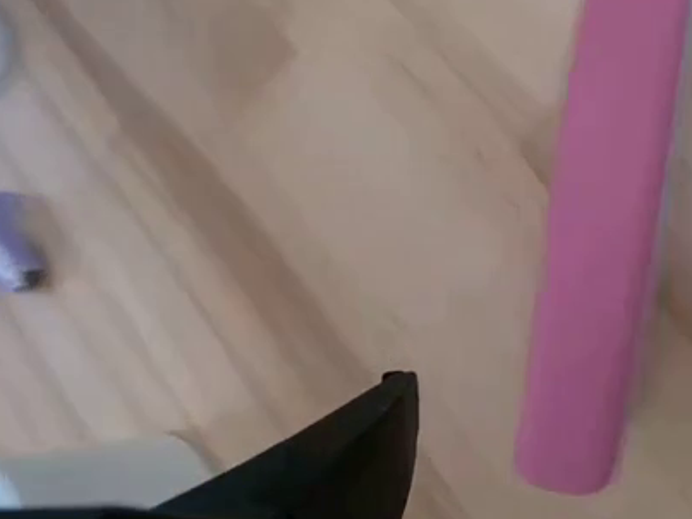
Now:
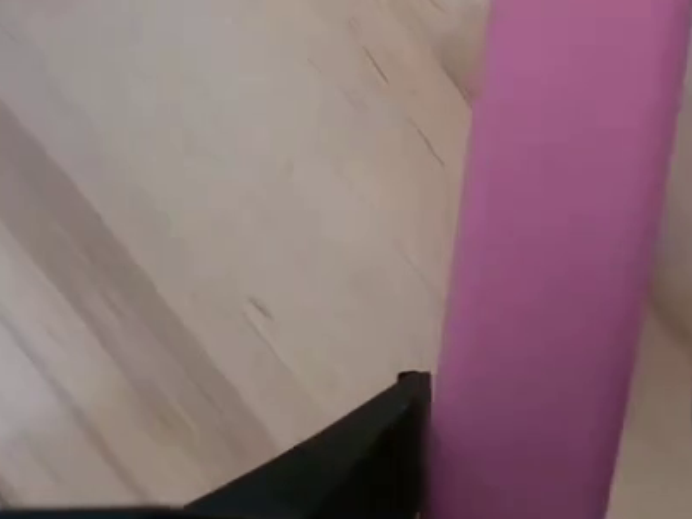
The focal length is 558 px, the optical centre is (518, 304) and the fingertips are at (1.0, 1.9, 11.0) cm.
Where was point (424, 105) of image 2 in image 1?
[513, 184]
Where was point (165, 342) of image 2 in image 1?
[327, 348]
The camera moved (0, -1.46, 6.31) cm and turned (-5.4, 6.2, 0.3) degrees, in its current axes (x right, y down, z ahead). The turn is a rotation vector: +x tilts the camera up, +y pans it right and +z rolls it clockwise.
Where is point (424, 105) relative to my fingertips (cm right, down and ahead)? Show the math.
In image 1: (513, 184)
Lens distortion: small
Corrected for the turn = (513, 184) rotated by (5.4, -6.2, -0.3) degrees = (451, 127)
Disparity in x = 451 − 424 = 27 px
Pixels from centre = 451 − 518 = -67 px
Depth = (focal length × move right − pixels from centre × move ahead) / disparity = (558 × 0 − (-67) × 6.31) / 27 = (0 − (-422.77)) / 27 = 422.77 / 27 = 15.7 cm
Right of the camera = (x − centre x) × depth / focal length = (424 − 518) × 15.7 / 558 = -2.6 cm
Down from the camera = (y − centre y) × depth / focal length = (105 − 304) × 15.7 / 558 = -5.6 cm
Offset = (right, down, depth) − fingertips = (-2.6, -5.6, 15.7) − (1.0, 1.9, 11.0) = (-3.6, -7.5, 4.7) cm
If I closed now, would that point be between the fingertips? no
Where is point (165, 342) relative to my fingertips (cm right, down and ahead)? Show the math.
In image 1: (327, 348)
Lens distortion: small
Corrected for the turn = (327, 348) rotated by (5.4, -6.2, -0.3) degrees = (257, 297)
Disparity in x = 257 − 165 = 92 px
Pixels from centre = 257 − 518 = -261 px
Depth = (focal length × move right − pixels from centre × move ahead) / disparity = (558 × 0 − (-261) × 6.31) / 92 = (0 − (-1646.91)) / 92 = 1646.91 / 92 = 17.9 cm
Right of the camera = (x − centre x) × depth / focal length = (165 − 518) × 17.9 / 558 = -11.3 cm
Down from the camera = (y − centre y) × depth / focal length = (342 − 304) × 17.9 / 558 = 1.2 cm
Offset = (right, down, depth) − fingertips = (-11.3, 1.2, 17.9) − (1.0, 1.9, 11.0) = (-12.3, -0.7, 6.9) cm
If I closed now, would that point be between the fingertips? no
